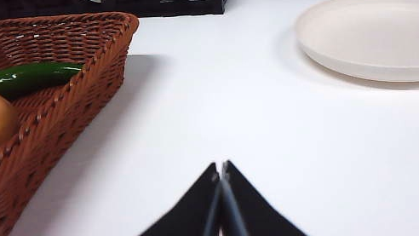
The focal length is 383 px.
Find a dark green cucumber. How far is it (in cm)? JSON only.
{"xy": [15, 78], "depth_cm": 37.9}
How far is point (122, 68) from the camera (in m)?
0.398
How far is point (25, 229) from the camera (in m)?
0.267
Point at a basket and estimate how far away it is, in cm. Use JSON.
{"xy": [104, 70], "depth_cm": 34.4}
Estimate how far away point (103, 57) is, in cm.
33.5
